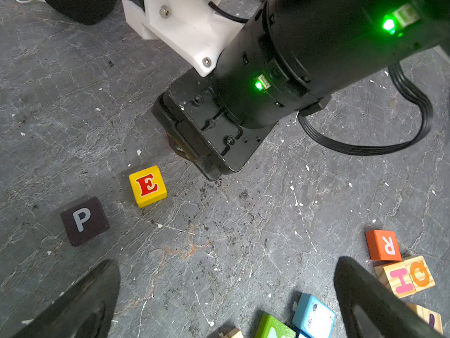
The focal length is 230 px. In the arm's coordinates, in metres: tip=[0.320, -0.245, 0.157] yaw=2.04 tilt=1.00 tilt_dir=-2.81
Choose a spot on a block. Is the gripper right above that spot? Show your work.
Block: pixel (149, 189)
Spot straight below the gripper: (195, 278)
Offset right in the image ≈ -0.051 m
Offset up in the image ≈ 0.071 m
Image right, in the arm's axes = (cos(yaw), sin(yaw)) = (cos(2.04), sin(2.04)) = (-0.452, 0.892)
Image up, in the arm's axes = (-sin(yaw), cos(yaw)) = (-0.892, -0.452)
Move = offset right × image right + offset up × image up = -0.051 × (-0.452, 0.892) + 0.071 × (-0.892, -0.452) = (-0.040, -0.078) m
New position = tip + move = (0.320, -0.245) + (-0.040, -0.078) = (0.280, -0.323) m
Length of the move = √((-0.040)² + (-0.078)²) = 0.088 m
Lined up (within 0.02 m)? 0.088 ≥ 0.02, so no
